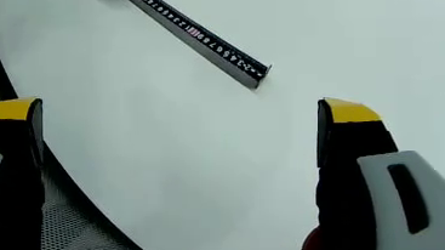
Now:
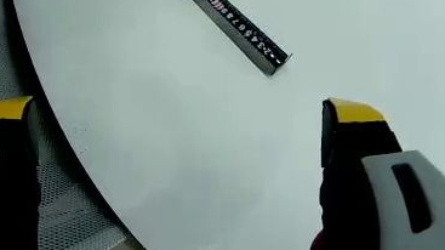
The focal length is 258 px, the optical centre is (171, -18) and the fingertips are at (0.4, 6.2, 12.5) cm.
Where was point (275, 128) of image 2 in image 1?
[268, 136]
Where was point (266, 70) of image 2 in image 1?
[250, 85]
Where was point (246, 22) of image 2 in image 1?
[223, 44]
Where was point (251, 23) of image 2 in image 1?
[228, 44]
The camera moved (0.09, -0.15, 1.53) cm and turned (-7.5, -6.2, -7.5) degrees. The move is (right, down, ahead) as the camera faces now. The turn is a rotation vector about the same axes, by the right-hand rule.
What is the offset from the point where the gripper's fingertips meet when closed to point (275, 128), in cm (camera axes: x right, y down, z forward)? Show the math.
Same point in image 1: (268, 136)
Lens distortion: too large to triangulate
Depth by eye ≈ 20.8 cm
Right of the camera ≈ 10.1 cm
Down from the camera ≈ 14.2 cm
Offset = (right, down, depth) - fingertips = (10.1, 14.2, 20.8) - (0.4, 6.2, 12.5) = (9.7, 8.0, 8.3) cm
Would the fingertips close on that exact spot? no
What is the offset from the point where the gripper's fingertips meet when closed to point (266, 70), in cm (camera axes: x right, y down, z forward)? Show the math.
Same point in image 1: (250, 85)
Lens distortion: too large to triangulate
Depth by eye ≈ 24.3 cm
Right of the camera ≈ 9.8 cm
Down from the camera ≈ 9.2 cm
Offset = (right, down, depth) - fingertips = (9.8, 9.2, 24.3) - (0.4, 6.2, 12.5) = (9.4, 3.0, 11.8) cm
Would the fingertips close on that exact spot? no
